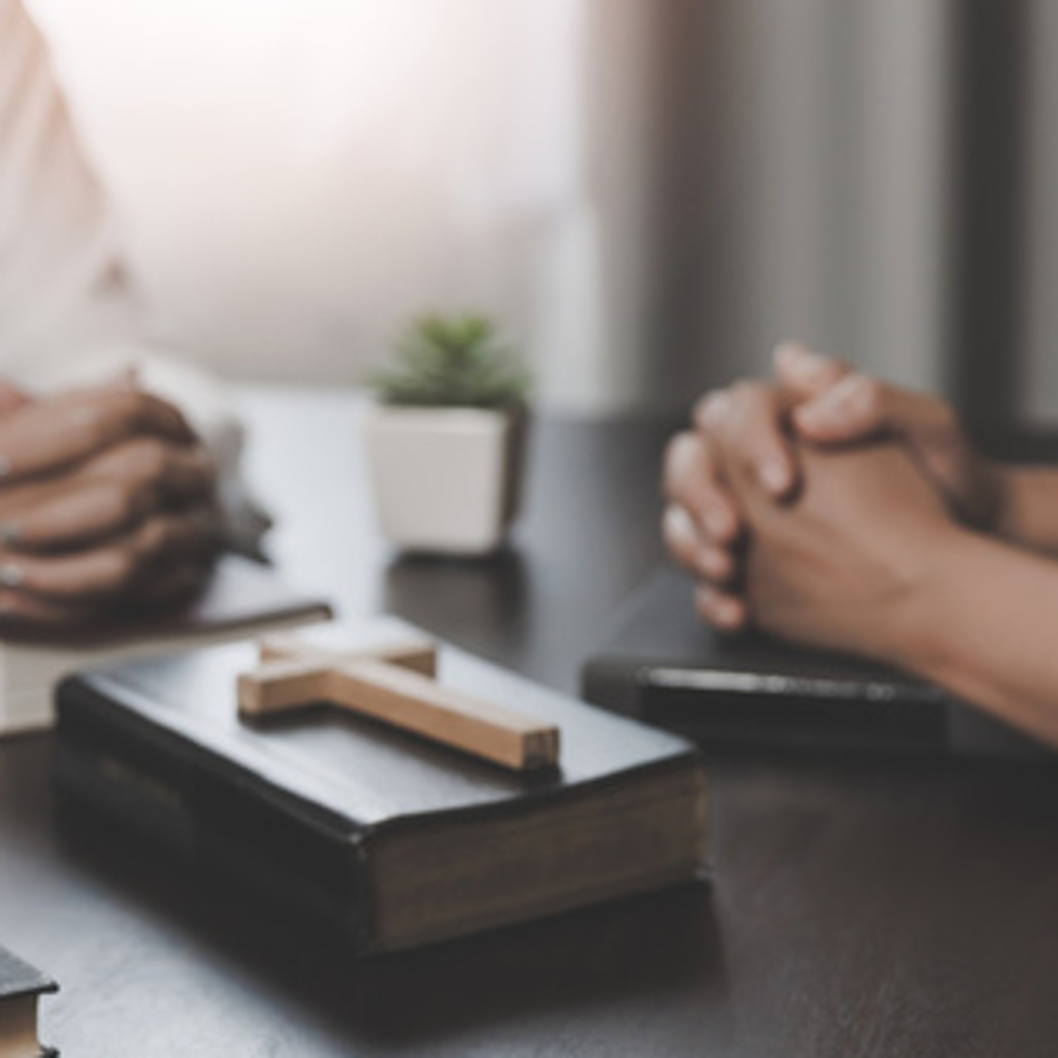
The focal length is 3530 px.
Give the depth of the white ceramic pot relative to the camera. 1.65 metres.
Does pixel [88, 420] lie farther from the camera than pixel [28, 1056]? Yes.
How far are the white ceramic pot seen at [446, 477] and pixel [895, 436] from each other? 0.27 metres.
